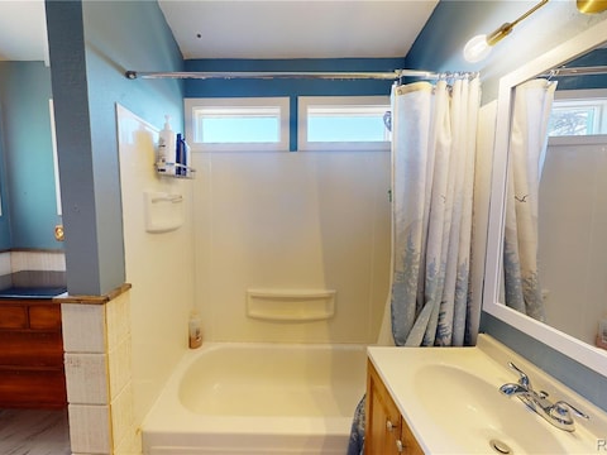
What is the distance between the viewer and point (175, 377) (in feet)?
5.59

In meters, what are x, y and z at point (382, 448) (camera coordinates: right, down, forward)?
(0.28, 0.81, 1.12)

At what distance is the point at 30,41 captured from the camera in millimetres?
1642

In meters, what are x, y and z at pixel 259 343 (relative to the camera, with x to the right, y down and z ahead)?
(-0.35, 0.88, 2.21)

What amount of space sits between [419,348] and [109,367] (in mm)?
1255

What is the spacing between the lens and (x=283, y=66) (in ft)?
6.91

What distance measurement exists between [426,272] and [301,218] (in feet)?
3.34

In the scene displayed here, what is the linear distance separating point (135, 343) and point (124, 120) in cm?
97

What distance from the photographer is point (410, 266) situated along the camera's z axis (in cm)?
137

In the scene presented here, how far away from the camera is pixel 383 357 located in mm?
1251

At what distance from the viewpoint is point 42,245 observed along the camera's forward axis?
1892mm

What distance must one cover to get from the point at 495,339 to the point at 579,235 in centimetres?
52

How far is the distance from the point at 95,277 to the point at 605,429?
1.54 metres

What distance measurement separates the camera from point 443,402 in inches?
43.2

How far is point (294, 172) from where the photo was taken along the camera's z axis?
2.12 meters

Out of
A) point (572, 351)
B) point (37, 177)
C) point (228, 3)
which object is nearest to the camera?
point (572, 351)

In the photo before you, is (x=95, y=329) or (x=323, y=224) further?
(x=323, y=224)

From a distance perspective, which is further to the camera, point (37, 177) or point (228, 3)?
point (37, 177)

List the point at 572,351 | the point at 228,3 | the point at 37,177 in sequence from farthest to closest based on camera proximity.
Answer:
1. the point at 37,177
2. the point at 228,3
3. the point at 572,351

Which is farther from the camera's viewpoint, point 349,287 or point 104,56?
point 349,287

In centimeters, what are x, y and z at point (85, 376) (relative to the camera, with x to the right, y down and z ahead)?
(-82, 55, 101)

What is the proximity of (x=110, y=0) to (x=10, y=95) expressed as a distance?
1.47m

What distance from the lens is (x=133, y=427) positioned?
4.01 ft
